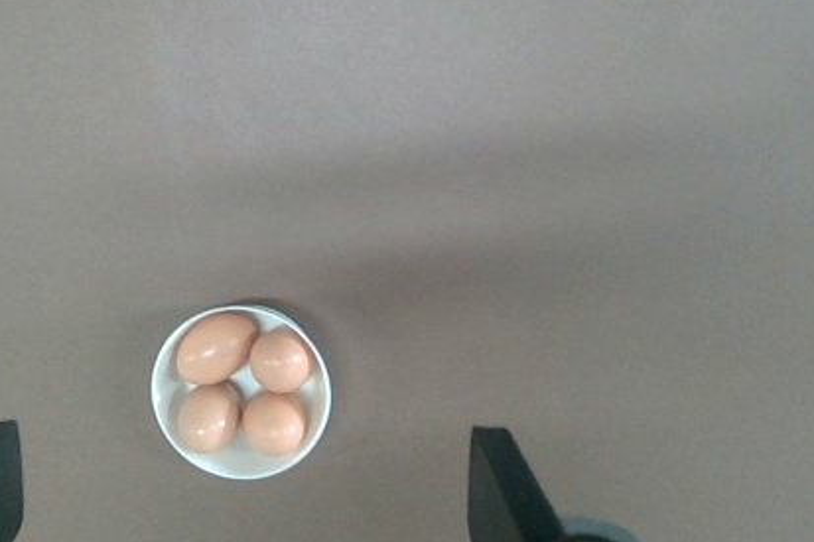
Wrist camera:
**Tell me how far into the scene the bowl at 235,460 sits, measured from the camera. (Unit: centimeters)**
51.5 centimeters.

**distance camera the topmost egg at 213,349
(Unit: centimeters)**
50.8 centimeters.

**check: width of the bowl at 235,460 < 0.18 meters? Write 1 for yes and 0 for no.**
1

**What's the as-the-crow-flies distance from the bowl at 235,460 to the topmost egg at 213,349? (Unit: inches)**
3.1 inches.

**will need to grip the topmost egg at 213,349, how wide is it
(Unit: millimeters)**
44 millimeters.

